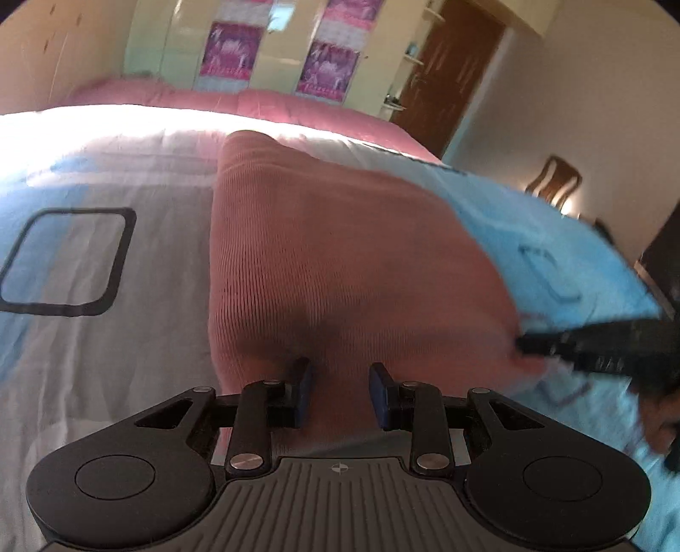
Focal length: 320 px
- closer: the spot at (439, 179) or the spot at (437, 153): The spot at (439, 179).
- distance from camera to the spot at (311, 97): 7.2 feet.
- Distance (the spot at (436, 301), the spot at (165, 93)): 6.1 feet.
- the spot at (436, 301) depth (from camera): 0.6 feet.
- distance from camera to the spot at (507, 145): 9.0 feet.
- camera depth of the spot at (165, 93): 4.2 feet.
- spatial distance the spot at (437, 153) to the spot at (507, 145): 3.1 feet.
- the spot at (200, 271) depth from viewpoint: 0.6 feet.
